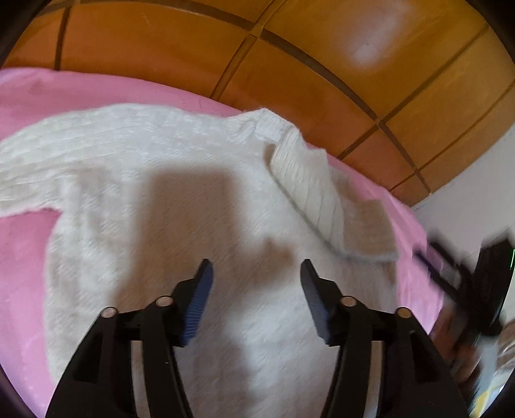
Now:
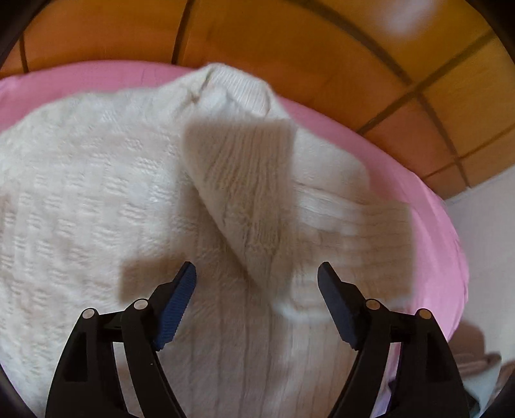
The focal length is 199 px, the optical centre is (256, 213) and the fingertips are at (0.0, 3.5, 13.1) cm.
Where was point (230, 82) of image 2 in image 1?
[274, 122]
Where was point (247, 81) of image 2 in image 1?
[285, 122]
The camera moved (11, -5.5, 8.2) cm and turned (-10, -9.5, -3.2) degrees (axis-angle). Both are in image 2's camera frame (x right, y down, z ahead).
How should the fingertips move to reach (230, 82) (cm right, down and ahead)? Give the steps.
Match in image 1: (274, 122)
Lens distortion: too large to triangulate
Depth by eye: about 18.5 cm
Right of the camera: about -2.9 cm
Down from the camera: about -14.7 cm
Offset = (right, down, depth) - fingertips = (-2.9, -14.7, 18.5) - (0.0, 3.5, 13.1) = (-2.9, -18.2, 5.4) cm
Would closing now pinch that exact spot? no
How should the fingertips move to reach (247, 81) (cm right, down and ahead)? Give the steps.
Match in image 1: (285, 122)
Lens distortion: significant, but it mostly cancels in the depth
With the camera's turn undone = (285, 122) rotated by (10, 9.5, 3.2) degrees = (332, 74)
Disparity in x = 332 - 247 = 85 px
Pixels from centre = 332 - 256 = 76 px
Depth = (focal length * move right - pixels from centre * move ahead) / disparity = (199 * 11 - 76 * 8.2) / 85 = (2189 - 623.2) / 85 = 1565.8 / 85 = 18.4 cm
Right of the camera: about -1.0 cm
Down from the camera: about -14.6 cm
Offset = (right, down, depth) - fingertips = (-1.0, -14.6, 18.4) - (0.0, 3.5, 13.1) = (-1.0, -18.1, 5.3) cm
Would closing now pinch that exact spot? no
